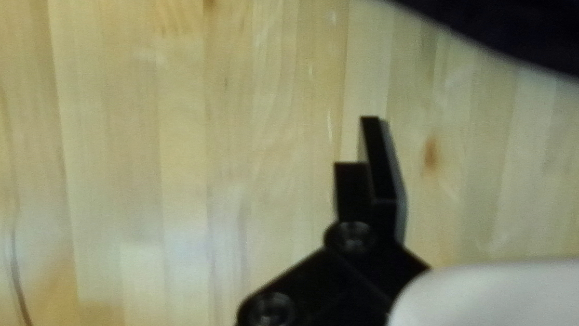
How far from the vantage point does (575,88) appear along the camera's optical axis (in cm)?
34.6

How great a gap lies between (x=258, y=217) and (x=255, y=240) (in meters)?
0.017

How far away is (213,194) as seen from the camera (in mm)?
354

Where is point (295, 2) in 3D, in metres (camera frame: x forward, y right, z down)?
(0.314, 0.004, -0.093)

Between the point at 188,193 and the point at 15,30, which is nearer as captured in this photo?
the point at 15,30

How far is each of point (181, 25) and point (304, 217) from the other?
0.476ft

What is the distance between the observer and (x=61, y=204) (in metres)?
0.347

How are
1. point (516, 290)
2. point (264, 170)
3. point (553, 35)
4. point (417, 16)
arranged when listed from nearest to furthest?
point (516, 290) < point (553, 35) < point (417, 16) < point (264, 170)

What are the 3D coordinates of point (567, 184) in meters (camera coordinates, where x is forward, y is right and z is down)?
(0.373, 0.195, 0.015)

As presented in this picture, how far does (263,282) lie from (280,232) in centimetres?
3.9

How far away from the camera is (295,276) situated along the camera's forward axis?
114 millimetres

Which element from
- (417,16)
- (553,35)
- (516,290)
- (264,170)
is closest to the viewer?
(516,290)

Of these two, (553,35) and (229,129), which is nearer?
(553,35)

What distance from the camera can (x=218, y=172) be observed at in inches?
13.72

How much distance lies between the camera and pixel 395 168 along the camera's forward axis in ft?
0.462

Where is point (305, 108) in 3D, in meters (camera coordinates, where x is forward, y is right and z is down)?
(0.337, 0.010, -0.034)

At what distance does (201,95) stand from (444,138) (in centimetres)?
15.8

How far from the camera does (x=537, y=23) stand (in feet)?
0.966

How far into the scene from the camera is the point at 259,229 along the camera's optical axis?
365 mm

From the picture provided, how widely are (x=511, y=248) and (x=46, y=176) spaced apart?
0.315 meters

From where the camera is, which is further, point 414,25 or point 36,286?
point 36,286

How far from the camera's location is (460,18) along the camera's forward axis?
0.992 ft
